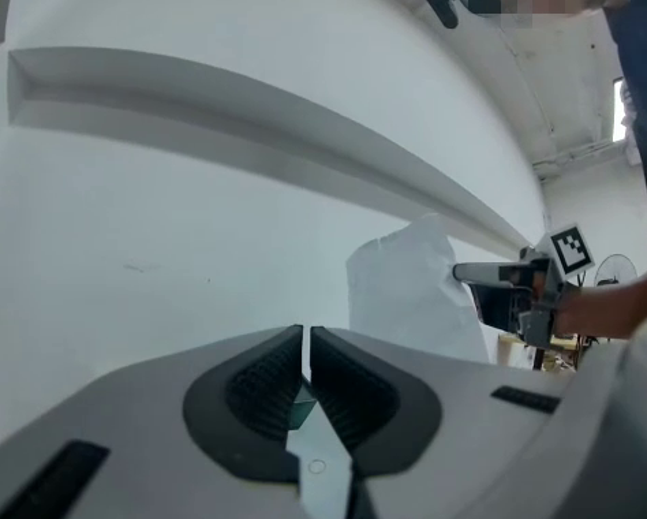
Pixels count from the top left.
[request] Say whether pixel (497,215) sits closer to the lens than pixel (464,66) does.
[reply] yes
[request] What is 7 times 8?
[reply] It's 56.
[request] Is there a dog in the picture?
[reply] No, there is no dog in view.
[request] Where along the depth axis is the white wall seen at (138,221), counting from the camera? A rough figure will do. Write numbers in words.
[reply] three hundred fifty-three millimetres
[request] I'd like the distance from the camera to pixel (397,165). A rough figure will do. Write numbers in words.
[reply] six hundred thirty-eight millimetres
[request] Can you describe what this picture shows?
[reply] A wrist-style camera looks past dark gripper jaws holding a pale, flat piece, with a white wall, a thin whitish sheet and a second hand-held device bearing a square marker nearby.
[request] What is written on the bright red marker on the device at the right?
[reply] The marker isn't red; it is a black and white square pattern with no visible writing.
